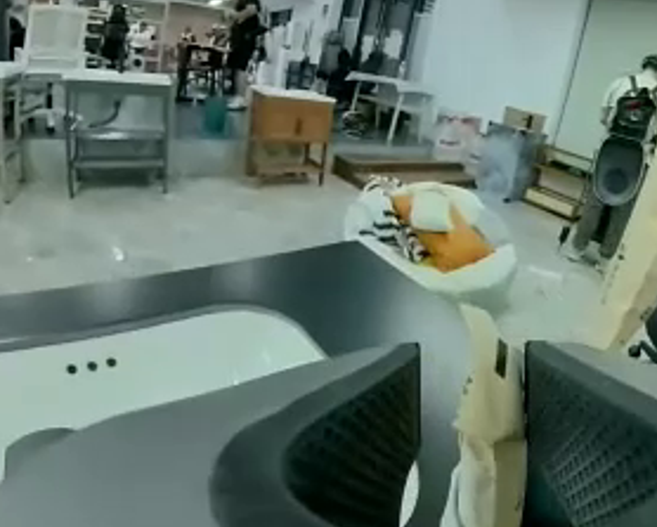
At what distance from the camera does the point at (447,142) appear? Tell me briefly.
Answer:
4.13 m or so.
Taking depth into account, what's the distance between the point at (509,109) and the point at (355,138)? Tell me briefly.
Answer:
Approximately 2.01 m.
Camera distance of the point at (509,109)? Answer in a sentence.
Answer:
That's 3.85 m.
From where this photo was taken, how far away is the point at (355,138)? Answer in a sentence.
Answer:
It's about 4.18 m away.
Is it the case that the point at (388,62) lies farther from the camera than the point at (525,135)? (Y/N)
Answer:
Y
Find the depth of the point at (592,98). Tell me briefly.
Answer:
Depth: 3.00 m.
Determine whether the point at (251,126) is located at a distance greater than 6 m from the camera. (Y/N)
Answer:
N
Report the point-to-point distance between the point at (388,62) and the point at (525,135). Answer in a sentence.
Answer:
It comes to 2.73 m.
